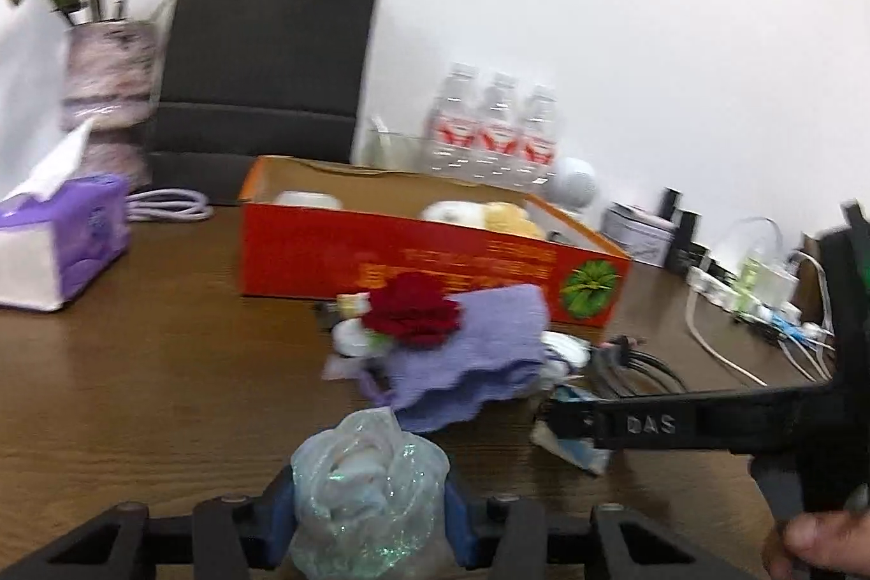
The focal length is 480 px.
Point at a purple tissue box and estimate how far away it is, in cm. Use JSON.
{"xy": [43, 244], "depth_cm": 24.6}
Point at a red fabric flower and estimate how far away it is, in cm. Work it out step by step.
Location: (413, 315)
Endpoints: (374, 289), (456, 330)
Apparent size = √((456 − 374)² + (330 − 289)²) = 92 px
Real size ≈ 5.3 cm
Distance = focal length × real size / apparent size = 480 × 5.3 / 92 = 27.7 cm
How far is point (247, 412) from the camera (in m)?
0.229
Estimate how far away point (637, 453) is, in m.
0.247
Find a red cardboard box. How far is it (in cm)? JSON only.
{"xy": [425, 258], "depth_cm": 33.4}
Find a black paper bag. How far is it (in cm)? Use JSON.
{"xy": [262, 67], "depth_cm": 46.2}
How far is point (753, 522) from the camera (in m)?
0.201
